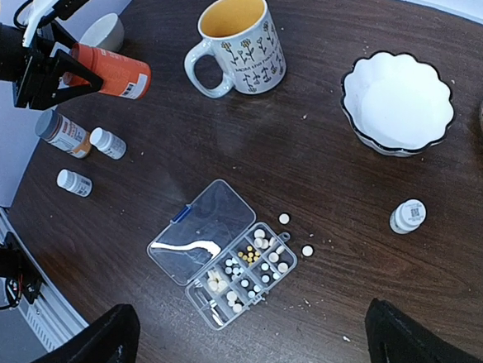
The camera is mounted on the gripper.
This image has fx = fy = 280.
Question: Suppose someone mistakenly exchanged the positions of the small white bottle located at (103,140) and the mug located at (258,65). Would the mug located at (258,65) end up on the left or right of the small white bottle located at (103,140) from this camera's view?
Answer: left

Question: Using only one horizontal arrow key, which one, left or right, walks a crosshair from the small white bottle located at (103,140) onto the mug located at (258,65)?
Answer: right

Question: Would panning the wrist camera slightly left bring the white bowl located at (396,100) nearer the image centre?
Answer: no

